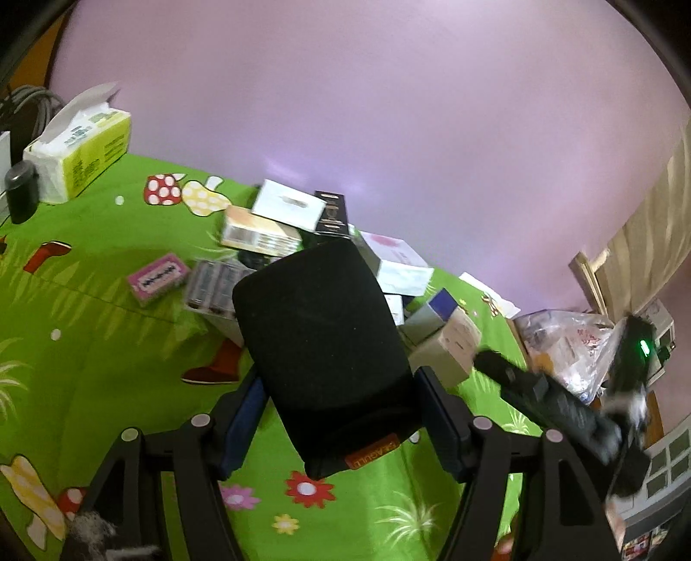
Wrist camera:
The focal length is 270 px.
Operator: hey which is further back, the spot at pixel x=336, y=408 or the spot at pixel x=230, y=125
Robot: spot at pixel x=230, y=125
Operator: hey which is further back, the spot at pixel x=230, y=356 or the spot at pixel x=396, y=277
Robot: spot at pixel x=396, y=277
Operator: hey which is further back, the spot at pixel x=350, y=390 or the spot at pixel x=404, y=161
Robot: spot at pixel x=404, y=161
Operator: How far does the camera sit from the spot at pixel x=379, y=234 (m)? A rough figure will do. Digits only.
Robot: 0.40
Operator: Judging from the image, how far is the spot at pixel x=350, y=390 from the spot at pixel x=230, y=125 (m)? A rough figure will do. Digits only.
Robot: 0.31
